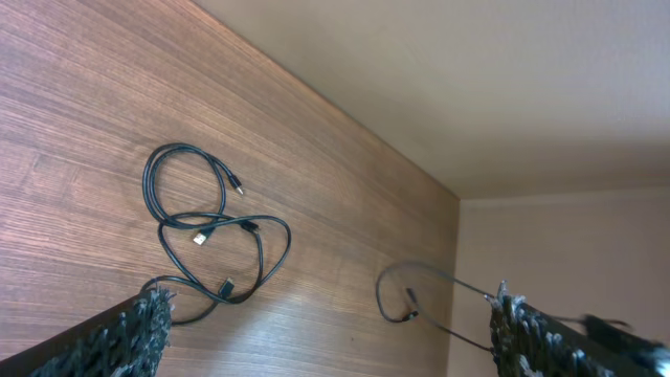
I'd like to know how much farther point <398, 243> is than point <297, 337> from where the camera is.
Approx. 227 mm
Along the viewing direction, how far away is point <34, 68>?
Approx. 362 mm
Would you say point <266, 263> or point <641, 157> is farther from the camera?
Point <641, 157>
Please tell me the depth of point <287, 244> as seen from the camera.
Approx. 573 mm
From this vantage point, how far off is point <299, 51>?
Approx. 563 mm
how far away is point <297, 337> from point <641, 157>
Approx. 750 mm
